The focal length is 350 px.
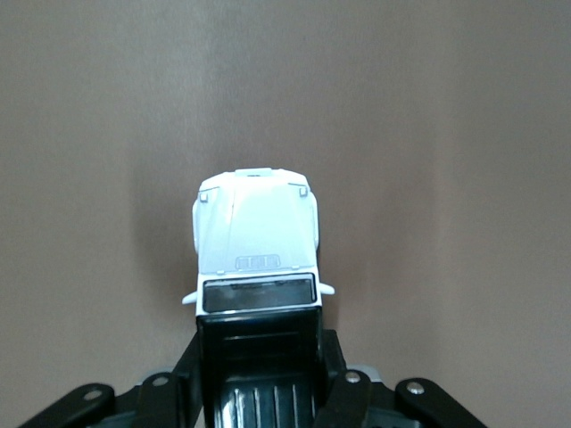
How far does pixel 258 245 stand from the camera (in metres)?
0.131

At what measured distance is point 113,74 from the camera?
153 mm

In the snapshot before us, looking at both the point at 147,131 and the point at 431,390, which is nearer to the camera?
the point at 431,390

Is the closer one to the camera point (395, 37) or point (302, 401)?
point (302, 401)

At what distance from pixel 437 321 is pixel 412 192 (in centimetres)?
6.6

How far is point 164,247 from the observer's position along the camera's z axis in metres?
0.158

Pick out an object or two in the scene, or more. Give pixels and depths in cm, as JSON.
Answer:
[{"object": "jeep", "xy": [256, 234], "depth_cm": 13.1}]

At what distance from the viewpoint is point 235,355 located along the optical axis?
0.119 m

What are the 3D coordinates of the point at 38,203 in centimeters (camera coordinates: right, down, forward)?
(-11.1, -0.6, 15.2)

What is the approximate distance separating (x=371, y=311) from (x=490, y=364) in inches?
2.71

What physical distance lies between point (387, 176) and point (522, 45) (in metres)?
0.095

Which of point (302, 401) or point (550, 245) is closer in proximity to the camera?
point (302, 401)

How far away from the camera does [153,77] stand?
0.155 meters

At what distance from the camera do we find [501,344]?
174 millimetres

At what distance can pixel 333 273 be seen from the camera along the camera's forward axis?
0.165m

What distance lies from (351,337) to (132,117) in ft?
0.474

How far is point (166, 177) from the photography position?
15.7 cm

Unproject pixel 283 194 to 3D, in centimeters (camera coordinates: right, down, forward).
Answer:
(-0.2, -0.9, 13.4)
